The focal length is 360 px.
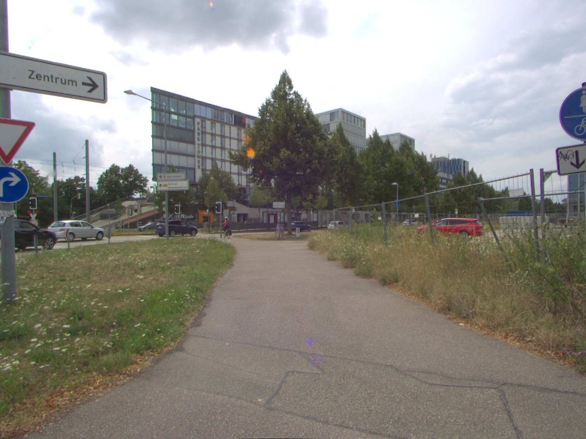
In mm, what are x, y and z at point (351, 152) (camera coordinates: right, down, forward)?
(6824, -7617, 42717)

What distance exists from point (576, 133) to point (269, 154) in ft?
95.1

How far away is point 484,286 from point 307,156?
2571 centimetres

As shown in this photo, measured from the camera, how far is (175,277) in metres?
8.22

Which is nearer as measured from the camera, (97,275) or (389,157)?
(97,275)

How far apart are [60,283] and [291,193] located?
970 inches

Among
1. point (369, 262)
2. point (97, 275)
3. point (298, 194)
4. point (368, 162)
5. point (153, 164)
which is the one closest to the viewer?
point (97, 275)

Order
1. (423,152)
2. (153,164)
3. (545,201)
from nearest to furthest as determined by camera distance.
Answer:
(545,201) → (423,152) → (153,164)

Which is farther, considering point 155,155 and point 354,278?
point 155,155

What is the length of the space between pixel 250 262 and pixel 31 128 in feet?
26.6

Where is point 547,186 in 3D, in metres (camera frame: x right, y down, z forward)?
(3.29, -0.42, 4.84)

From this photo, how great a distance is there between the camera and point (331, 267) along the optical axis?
11.0 meters

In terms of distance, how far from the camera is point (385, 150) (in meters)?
48.9

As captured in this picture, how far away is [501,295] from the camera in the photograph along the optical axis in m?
5.24

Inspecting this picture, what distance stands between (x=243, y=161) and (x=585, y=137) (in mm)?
28754

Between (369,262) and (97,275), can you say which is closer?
(97,275)

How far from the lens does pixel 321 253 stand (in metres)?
15.3

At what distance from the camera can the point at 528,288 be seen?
514 centimetres

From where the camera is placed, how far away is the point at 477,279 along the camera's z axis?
6164 mm

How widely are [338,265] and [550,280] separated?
25.6 ft

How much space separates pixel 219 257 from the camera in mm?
12931

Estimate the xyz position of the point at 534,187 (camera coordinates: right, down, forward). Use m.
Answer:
(3.26, -0.42, 5.06)

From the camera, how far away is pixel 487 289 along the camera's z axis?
5598 mm
